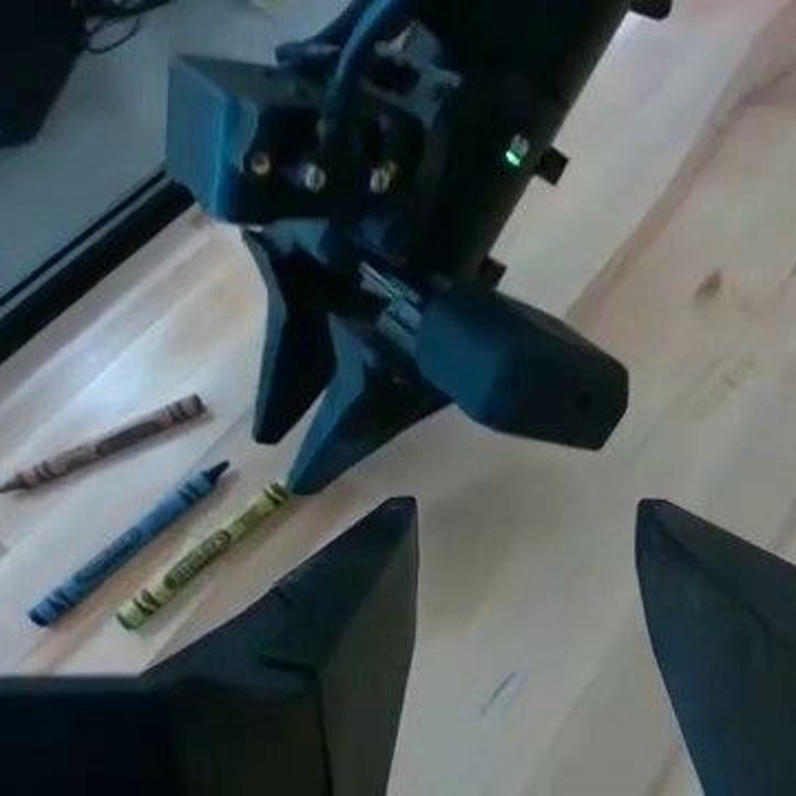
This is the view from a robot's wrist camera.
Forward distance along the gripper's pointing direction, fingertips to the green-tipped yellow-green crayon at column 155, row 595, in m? 0.130 metres
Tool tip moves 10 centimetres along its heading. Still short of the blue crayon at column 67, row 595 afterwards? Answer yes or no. yes
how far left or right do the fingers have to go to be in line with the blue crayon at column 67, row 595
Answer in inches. left: 6.4 inches
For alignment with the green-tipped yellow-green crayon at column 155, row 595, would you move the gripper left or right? left
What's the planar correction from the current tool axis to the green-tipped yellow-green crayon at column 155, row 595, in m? left: 0.126 metres and down: 0.103 metres
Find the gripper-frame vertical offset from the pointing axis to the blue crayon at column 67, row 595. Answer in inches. down: 4.1 inches
